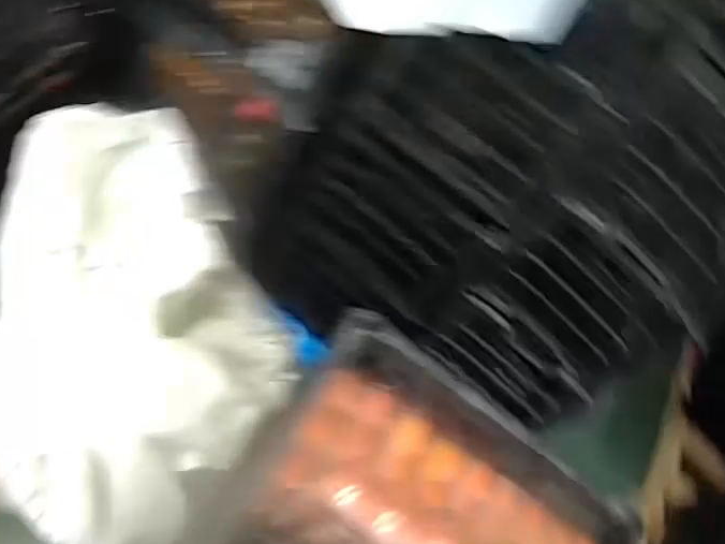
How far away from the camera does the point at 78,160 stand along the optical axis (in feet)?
2.516

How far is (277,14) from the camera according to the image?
0.883 metres

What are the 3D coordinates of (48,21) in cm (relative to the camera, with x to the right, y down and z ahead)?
(-43.3, -36.5, 81.9)

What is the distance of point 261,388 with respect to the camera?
0.801 metres

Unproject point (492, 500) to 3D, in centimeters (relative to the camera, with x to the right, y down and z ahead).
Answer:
(16.0, 25.6, 72.0)

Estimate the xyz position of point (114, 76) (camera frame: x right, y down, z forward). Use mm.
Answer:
(-399, -327, 1003)

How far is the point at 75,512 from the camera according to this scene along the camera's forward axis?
767mm

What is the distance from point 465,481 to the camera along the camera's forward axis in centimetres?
72.2

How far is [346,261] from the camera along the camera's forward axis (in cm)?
128.6

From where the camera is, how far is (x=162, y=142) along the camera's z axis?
0.833m

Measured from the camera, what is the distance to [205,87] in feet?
3.334

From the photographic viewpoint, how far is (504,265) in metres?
1.094
